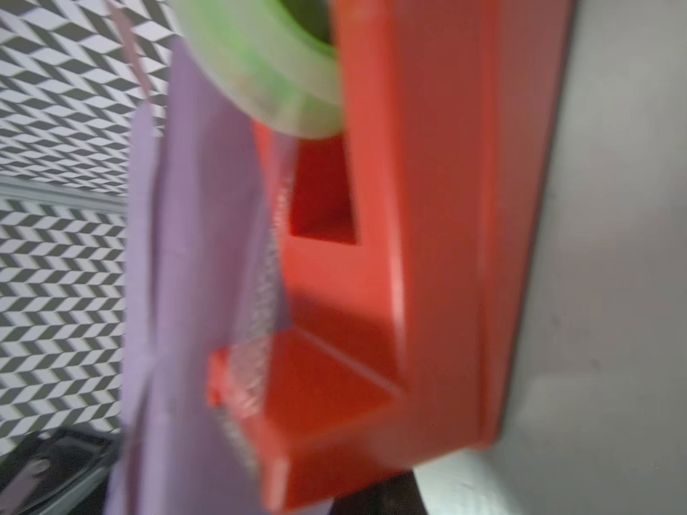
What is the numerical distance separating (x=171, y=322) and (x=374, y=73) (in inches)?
3.12

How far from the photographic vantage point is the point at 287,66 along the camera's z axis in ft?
0.188

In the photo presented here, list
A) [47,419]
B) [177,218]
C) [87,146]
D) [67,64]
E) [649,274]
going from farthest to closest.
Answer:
[47,419] > [87,146] > [67,64] > [177,218] > [649,274]

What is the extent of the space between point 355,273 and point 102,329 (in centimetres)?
79.2

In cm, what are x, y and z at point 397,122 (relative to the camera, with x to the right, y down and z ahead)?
(0.9, -2.0, 4.6)

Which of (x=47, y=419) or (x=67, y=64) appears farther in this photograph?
(x=47, y=419)

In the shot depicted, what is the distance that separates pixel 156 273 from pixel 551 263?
0.338 feet

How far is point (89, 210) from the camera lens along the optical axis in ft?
2.132

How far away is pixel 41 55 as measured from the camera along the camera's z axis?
1.071 ft

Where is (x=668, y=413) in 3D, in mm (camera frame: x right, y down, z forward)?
(59, 27, 52)

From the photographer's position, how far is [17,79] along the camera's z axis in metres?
0.351

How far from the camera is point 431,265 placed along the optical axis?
55mm

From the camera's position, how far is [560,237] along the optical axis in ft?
0.210

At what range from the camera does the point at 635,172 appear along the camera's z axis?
0.180 ft

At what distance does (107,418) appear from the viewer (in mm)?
618

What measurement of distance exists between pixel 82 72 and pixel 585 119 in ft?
1.632

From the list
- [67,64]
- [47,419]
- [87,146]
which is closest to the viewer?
[67,64]

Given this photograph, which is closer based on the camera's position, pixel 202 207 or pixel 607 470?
pixel 607 470

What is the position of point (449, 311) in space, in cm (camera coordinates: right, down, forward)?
(2.2, 1.0, 6.0)

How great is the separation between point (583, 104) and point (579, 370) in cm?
5.4

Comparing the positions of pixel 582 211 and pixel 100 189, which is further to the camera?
pixel 100 189

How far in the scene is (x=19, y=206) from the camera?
58.3cm

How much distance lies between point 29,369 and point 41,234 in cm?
24.8
